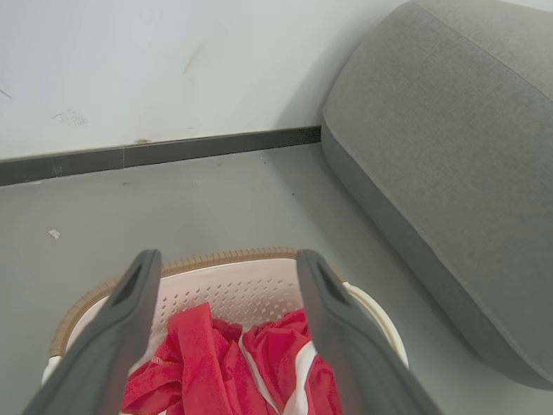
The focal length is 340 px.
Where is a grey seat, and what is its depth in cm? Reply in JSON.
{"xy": [505, 108], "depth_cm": 39.3}
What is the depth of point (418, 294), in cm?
59.0
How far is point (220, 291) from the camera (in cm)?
38.3
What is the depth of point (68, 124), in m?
0.498
